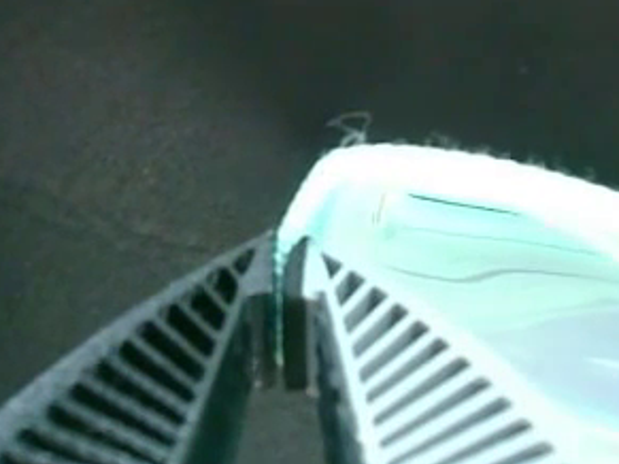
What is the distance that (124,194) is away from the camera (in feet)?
0.901

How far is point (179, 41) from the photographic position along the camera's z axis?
0.896ft

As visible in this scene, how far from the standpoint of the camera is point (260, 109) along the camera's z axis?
27.2 centimetres

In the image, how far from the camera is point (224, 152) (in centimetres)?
27.4

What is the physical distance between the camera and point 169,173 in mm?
274

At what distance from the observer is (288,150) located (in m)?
0.272

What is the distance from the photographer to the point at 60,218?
0.904ft
